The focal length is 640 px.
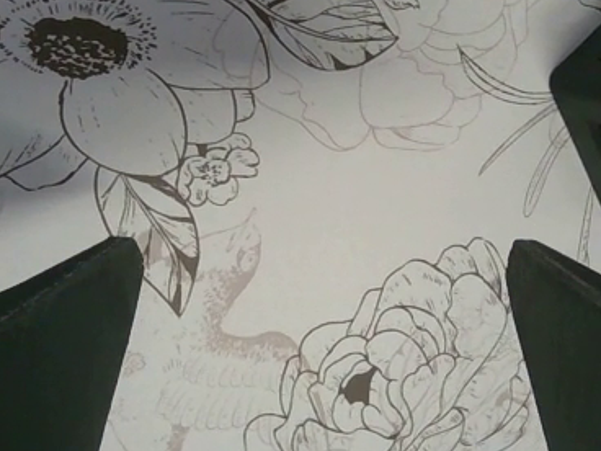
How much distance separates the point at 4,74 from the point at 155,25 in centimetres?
3.8

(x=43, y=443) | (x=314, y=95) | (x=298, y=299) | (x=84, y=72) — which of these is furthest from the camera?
(x=298, y=299)

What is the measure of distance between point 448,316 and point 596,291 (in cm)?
14.8

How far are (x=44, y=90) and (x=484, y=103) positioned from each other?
141 millimetres

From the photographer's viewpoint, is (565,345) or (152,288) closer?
(565,345)

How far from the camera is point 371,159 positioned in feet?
0.68

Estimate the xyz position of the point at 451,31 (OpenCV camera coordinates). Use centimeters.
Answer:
(4.9, -6.3, 20.1)

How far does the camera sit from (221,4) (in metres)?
0.17

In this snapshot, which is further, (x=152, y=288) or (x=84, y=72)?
(x=152, y=288)

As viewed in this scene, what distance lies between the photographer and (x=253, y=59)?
17.6cm

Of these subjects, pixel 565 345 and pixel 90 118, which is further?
pixel 90 118

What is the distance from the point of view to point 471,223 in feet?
0.78

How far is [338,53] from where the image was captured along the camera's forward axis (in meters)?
0.19

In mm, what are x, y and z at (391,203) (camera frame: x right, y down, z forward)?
(31, -8, 216)

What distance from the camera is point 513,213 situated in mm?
244

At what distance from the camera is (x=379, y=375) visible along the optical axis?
0.24 meters

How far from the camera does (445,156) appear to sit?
0.22 meters

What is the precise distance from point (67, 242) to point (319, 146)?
77 millimetres

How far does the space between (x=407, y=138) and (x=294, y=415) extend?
10.5cm

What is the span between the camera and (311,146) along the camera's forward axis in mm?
195

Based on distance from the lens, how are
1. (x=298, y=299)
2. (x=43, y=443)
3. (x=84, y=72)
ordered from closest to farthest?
1. (x=43, y=443)
2. (x=84, y=72)
3. (x=298, y=299)

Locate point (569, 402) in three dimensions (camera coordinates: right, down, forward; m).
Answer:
(0.047, 0.031, 0.111)

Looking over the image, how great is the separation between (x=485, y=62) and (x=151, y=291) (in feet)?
0.43
